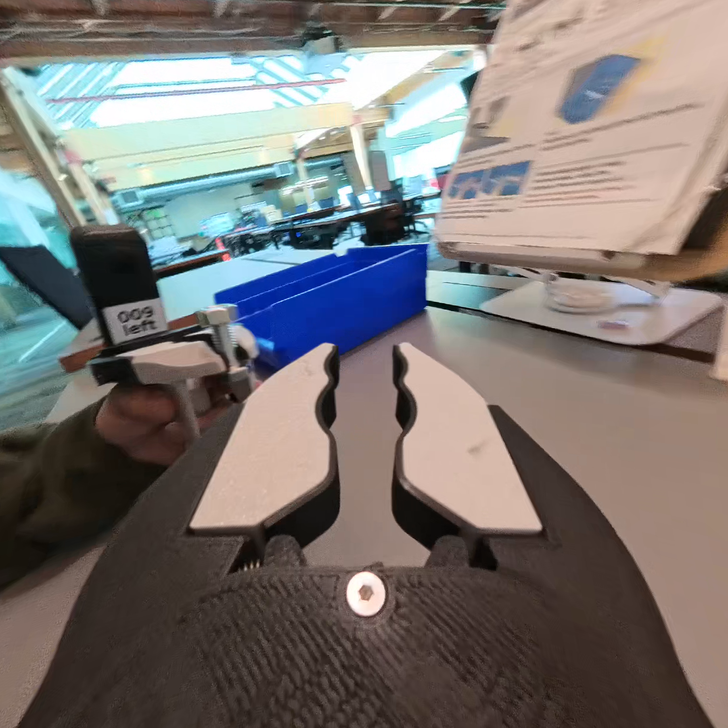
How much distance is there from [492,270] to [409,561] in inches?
105.25

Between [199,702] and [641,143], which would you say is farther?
[641,143]

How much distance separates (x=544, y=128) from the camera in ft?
1.100

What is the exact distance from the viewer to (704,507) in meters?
0.174

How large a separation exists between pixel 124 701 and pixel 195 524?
0.085ft

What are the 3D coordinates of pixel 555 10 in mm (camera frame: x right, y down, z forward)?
(203, -375, 346)

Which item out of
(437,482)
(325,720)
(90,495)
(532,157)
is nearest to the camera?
(325,720)

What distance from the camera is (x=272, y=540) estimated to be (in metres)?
0.061

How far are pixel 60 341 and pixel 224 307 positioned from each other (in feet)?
19.814

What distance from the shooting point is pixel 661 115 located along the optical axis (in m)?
0.250

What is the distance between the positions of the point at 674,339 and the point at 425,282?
308 millimetres

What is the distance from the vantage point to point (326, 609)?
0.158 ft

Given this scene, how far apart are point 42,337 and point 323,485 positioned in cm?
654.8

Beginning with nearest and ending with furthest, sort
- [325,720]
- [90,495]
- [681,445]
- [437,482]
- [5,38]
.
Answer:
1. [325,720]
2. [437,482]
3. [681,445]
4. [90,495]
5. [5,38]

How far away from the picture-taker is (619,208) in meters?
0.264

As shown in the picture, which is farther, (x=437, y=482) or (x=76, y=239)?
(x=76, y=239)

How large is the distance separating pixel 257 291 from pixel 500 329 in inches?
15.37

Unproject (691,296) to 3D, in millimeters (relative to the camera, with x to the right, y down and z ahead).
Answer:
(382, -79, 377)

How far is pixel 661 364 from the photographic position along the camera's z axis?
28.9 centimetres

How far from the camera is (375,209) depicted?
3275 mm

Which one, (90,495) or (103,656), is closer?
(103,656)

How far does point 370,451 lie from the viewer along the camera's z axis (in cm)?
27.1

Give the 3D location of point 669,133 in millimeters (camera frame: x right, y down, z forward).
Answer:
(229, -173, 243)
